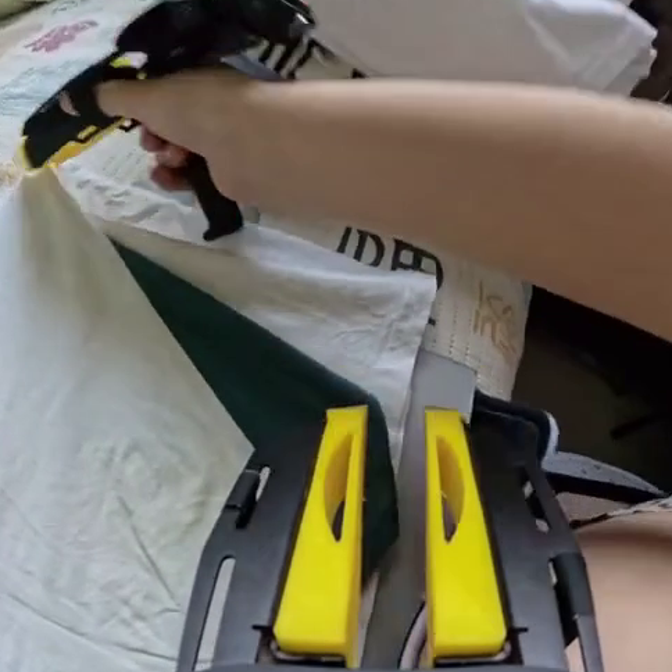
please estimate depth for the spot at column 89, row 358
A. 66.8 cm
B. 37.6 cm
B
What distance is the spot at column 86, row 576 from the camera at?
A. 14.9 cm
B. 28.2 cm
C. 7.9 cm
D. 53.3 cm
B
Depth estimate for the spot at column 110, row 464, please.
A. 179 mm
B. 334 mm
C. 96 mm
B
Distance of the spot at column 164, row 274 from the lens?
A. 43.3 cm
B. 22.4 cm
A
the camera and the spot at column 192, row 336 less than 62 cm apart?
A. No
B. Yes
B
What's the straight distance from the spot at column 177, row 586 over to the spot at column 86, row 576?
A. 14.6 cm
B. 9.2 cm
B
